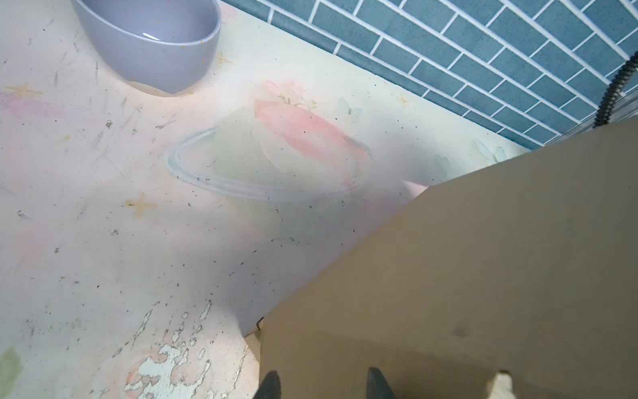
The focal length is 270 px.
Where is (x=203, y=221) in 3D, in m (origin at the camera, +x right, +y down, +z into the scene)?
(-0.112, 0.021, 0.263)

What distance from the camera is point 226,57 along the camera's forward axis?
1.233 ft

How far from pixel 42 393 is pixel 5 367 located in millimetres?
27

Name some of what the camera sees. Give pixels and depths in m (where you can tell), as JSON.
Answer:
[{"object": "lilac bowl", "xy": [146, 22], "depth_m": 0.325}, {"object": "cardboard", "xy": [530, 254]}]

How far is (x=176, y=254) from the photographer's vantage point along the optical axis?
23.9cm

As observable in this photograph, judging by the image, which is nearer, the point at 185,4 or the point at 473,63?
the point at 185,4

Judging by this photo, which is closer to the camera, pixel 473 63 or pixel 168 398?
pixel 168 398

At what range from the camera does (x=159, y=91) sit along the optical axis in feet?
0.967

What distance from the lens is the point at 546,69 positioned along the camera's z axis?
56.7 cm

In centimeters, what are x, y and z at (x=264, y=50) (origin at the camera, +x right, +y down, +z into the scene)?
(-8.2, -20.4, 41.7)

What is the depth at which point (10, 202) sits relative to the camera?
207mm

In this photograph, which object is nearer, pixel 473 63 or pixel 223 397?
pixel 223 397

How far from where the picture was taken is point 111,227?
22.8 centimetres

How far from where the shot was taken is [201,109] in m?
0.319

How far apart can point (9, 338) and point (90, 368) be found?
0.169 feet

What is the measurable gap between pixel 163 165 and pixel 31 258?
116 millimetres

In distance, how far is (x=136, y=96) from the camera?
0.291m

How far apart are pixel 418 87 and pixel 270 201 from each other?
0.458 meters
